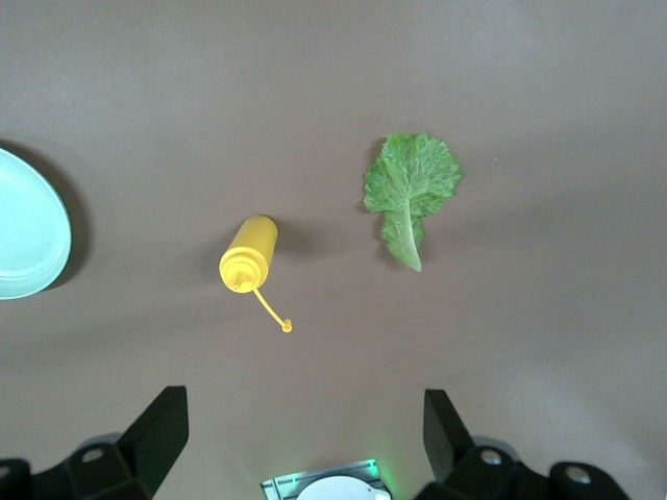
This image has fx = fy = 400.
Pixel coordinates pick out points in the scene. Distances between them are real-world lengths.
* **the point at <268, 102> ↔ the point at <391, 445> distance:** 56 centimeters
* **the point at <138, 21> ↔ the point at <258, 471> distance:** 67 centimeters
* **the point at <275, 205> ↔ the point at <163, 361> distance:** 29 centimeters
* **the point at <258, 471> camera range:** 67 centimeters
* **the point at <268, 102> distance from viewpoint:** 47 centimeters
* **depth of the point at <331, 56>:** 46 centimeters
